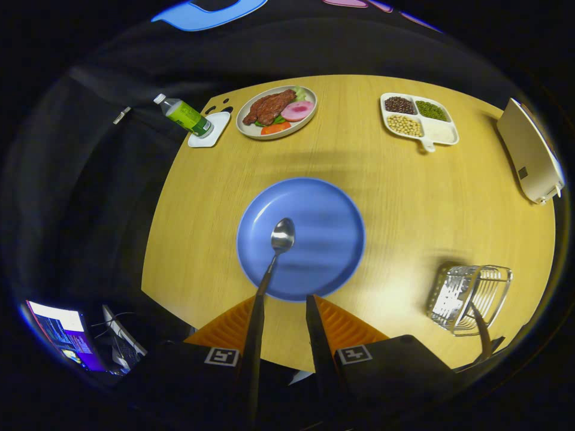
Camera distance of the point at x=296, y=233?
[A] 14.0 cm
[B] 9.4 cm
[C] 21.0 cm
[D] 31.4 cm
[D]
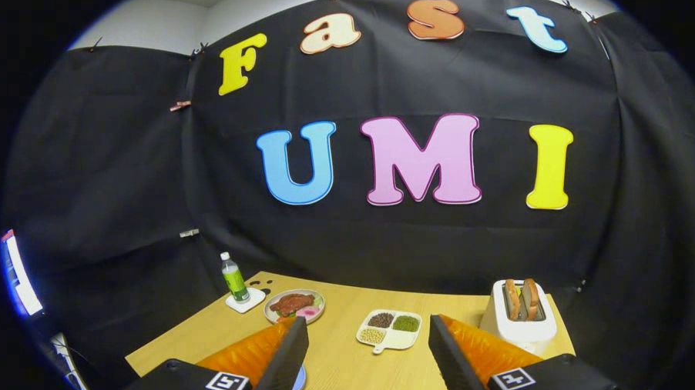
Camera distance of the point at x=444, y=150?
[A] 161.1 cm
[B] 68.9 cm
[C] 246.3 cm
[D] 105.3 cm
[B]
